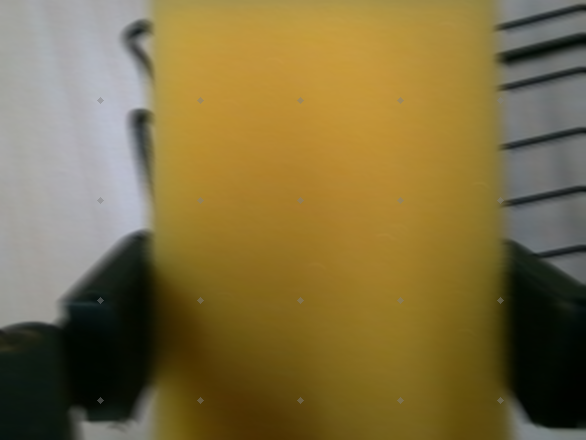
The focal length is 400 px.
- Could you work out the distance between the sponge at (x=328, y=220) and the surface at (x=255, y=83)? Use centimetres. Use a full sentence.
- The real-world distance between the sponge at (x=328, y=220) and the surface at (x=255, y=83) is approximately 2.6 centimetres.
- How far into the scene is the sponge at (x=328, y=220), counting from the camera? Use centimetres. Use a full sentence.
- The sponge at (x=328, y=220) appears at a camera distance of 6.7 centimetres.
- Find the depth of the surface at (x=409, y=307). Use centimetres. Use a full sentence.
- From the viewpoint of this photo, the surface at (x=409, y=307) is 6.9 centimetres away.
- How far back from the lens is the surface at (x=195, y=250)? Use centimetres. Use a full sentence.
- The surface at (x=195, y=250) sits 7.0 centimetres from the camera.
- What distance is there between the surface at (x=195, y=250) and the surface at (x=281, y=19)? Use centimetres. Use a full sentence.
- The straight-line distance between the surface at (x=195, y=250) and the surface at (x=281, y=19) is 4.2 centimetres.
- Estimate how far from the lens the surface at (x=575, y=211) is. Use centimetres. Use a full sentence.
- From the lens, the surface at (x=575, y=211) is about 15.5 centimetres away.
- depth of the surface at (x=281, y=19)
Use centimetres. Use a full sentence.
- The surface at (x=281, y=19) sits 6.6 centimetres from the camera.
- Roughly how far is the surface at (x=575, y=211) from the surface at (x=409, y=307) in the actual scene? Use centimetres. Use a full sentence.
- The real-world distance between the surface at (x=575, y=211) and the surface at (x=409, y=307) is approximately 12.5 centimetres.
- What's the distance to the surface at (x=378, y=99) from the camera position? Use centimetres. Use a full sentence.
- The range from the camera to the surface at (x=378, y=99) is 6.6 centimetres.
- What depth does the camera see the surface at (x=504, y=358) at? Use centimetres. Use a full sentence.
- Looking through the camera, the surface at (x=504, y=358) is about 7.7 centimetres away.
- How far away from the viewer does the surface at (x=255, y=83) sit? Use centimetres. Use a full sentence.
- Looking through the camera, the surface at (x=255, y=83) is about 6.6 centimetres away.
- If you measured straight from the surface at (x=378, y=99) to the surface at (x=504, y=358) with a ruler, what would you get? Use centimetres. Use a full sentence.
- The distance from the surface at (x=378, y=99) to the surface at (x=504, y=358) is 5.4 centimetres.
